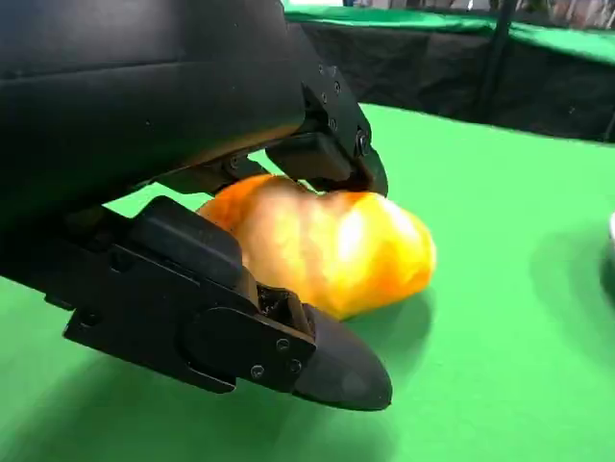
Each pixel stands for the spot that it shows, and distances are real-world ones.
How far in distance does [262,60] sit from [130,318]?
59 millimetres

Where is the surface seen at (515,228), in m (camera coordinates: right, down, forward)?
(0.134, -0.003, 0.250)

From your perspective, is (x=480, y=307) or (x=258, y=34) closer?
(x=258, y=34)

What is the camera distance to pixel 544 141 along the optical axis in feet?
1.47

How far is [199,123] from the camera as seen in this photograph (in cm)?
6.8

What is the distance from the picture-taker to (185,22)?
6.5cm

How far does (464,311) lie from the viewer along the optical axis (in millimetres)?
175

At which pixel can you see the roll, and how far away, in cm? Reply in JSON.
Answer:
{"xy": [336, 245], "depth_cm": 13.2}

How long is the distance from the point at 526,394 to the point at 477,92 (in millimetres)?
791

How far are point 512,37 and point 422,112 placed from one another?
0.723 ft

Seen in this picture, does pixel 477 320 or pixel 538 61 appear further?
pixel 538 61

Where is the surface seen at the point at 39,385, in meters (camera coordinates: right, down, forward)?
(-0.095, 0.053, 0.130)

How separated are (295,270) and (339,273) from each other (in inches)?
0.59

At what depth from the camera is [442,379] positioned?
140mm

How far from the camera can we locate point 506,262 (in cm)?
21.3

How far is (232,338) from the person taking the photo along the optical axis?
3.09 inches

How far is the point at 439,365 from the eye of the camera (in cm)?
14.6

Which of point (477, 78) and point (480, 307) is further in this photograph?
point (477, 78)
